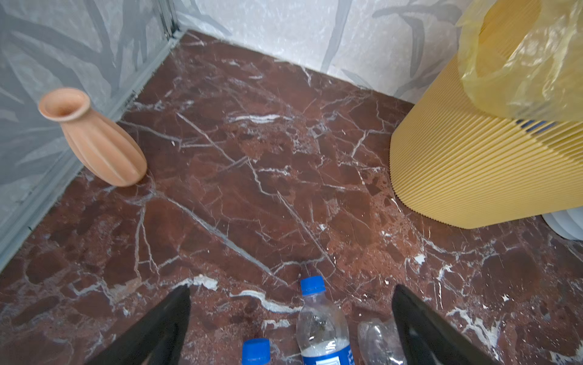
Wiping the photo from its left edge toward its right edge, which gets reached sooner, the blue-capped bottle at (322, 337) or the orange vase? the orange vase
Viewing this photo on a small screen that starts at the top and scrolls down, which of the blue-capped bottle at (322, 337) or the orange vase comes into view first? the orange vase
If this photo were cropped to just its right half, would most of the translucent yellow bag at (521, 39) survive the crop? yes
For a person facing the camera, which one is on their right, the blue-capped bottle at (322, 337) or the orange vase? the orange vase
